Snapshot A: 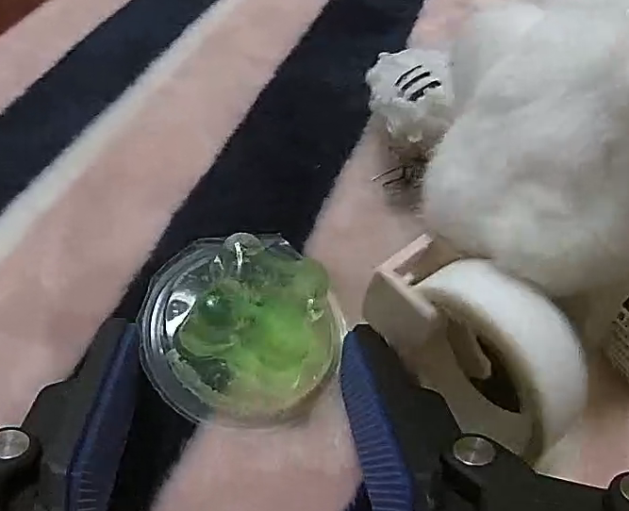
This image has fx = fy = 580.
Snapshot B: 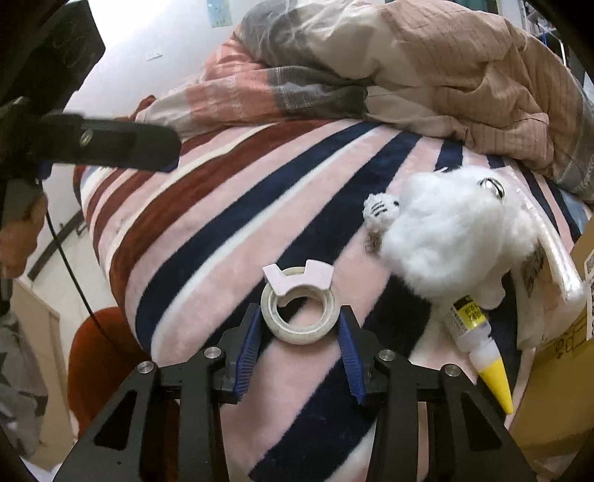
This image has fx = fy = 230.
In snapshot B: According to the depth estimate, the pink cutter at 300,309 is 12.6 cm from the camera.
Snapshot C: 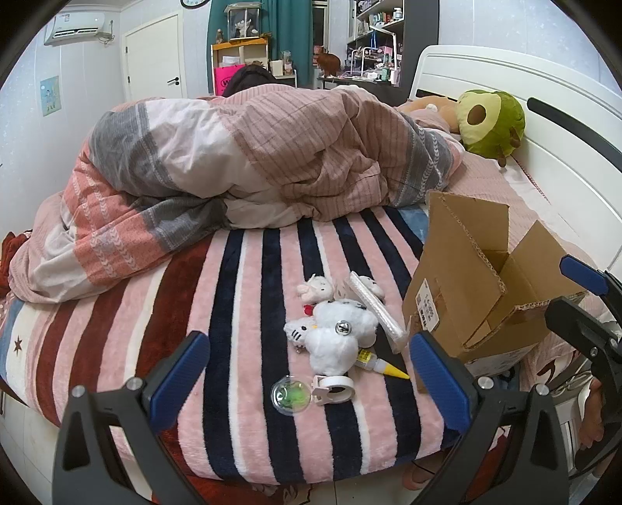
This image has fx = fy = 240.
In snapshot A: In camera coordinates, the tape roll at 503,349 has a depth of 8.9 cm.
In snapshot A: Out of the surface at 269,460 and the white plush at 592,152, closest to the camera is the white plush at 592,152.
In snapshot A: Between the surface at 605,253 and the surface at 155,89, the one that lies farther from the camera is the surface at 155,89.
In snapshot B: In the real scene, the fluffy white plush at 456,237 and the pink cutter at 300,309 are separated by 8.9 cm, point to point.
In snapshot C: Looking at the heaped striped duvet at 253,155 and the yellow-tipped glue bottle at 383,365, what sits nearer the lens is the yellow-tipped glue bottle.
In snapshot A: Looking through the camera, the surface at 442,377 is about 11.2 cm away.
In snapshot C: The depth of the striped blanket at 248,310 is 32.0 cm.
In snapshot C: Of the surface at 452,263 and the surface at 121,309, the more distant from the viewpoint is the surface at 121,309.
